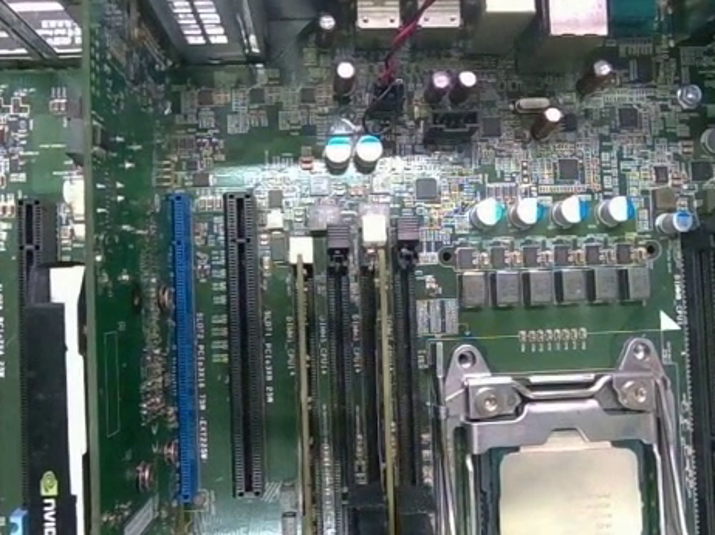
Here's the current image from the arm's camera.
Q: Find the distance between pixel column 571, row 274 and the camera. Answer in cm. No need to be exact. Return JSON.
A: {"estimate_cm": 19}
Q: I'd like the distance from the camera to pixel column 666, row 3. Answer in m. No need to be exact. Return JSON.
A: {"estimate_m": 0.20}
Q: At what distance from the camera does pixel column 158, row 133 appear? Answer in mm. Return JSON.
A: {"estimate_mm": 166}
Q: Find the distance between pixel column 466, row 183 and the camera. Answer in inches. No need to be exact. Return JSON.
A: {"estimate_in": 8}
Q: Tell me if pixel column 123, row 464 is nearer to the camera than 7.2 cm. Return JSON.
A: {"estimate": false}
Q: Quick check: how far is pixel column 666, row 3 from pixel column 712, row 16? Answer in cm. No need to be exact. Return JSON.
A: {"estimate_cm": 2}
